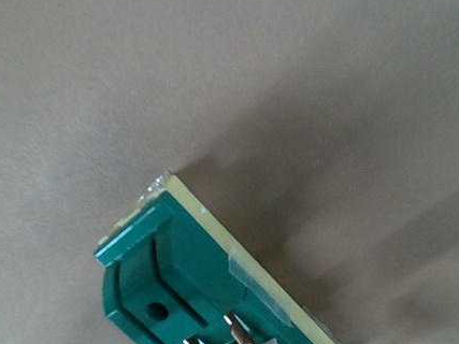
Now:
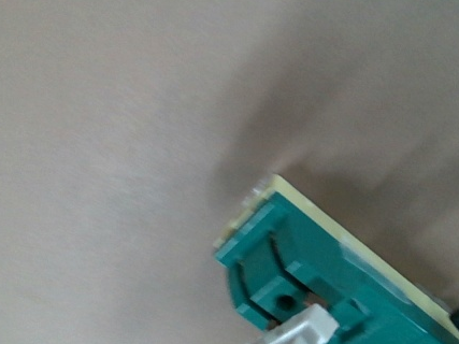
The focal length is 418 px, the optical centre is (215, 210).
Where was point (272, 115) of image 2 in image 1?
[174, 110]
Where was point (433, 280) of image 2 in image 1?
[321, 304]
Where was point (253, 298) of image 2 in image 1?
[125, 303]
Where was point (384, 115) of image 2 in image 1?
[287, 128]
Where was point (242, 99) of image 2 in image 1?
[144, 88]
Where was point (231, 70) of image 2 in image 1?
[135, 54]
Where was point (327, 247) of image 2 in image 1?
[211, 258]
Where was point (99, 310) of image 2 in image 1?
out of view
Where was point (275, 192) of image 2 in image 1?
[165, 192]
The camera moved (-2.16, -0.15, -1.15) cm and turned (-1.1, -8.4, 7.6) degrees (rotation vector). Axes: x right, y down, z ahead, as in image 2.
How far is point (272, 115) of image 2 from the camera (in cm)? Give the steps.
Match in image 1: (174, 110)
Lens distortion: small
Without the rotation = (174, 110) rotated by (1.1, 8.4, -7.6) degrees = (222, 104)
Shift in x = 222 - 272 = -50 px
Pixels from centre = 222 - 215 = 7 px
Depth = (focal length · move right - pixels from centre · move ahead) / shift = (418 · (-2.16) - 7 · (-1.15)) / (-50) = (-902.88 - (-8.05)) / (-50) = -894.83 / (-50) = 17.9 cm
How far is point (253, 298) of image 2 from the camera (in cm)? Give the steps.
Match in image 1: (125, 303)
Lens distortion: small
Without the rotation = (125, 303) rotated by (1.1, 8.4, -7.6) degrees = (200, 300)
Shift in x = 200 - 253 = -53 px
Pixels from centre = 200 - 215 = -15 px
Depth = (focal length · move right - pixels from centre · move ahead) / shift = (418 · (-2.16) - (-15) · (-1.15)) / (-53) = (-902.88 - 17.25) / (-53) = -920.13 / (-53) = 17.4 cm
